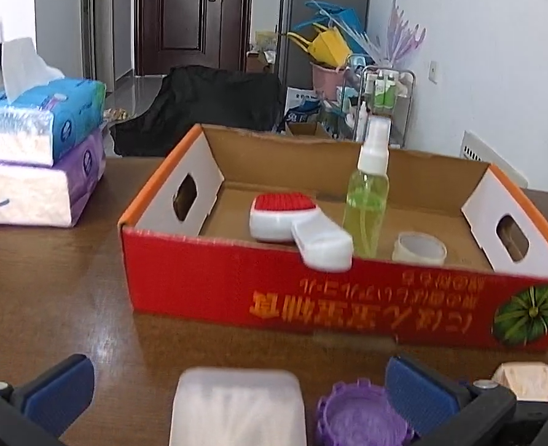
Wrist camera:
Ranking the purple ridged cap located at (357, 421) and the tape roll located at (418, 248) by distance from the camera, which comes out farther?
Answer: tape roll
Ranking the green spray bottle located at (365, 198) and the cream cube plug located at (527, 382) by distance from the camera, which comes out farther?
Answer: green spray bottle
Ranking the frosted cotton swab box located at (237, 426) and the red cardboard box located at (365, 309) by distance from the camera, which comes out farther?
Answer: red cardboard box
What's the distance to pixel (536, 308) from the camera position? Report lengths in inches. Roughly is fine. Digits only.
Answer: 11
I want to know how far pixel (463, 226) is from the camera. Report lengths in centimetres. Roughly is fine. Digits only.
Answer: 47
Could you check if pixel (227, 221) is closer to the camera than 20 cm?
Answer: no
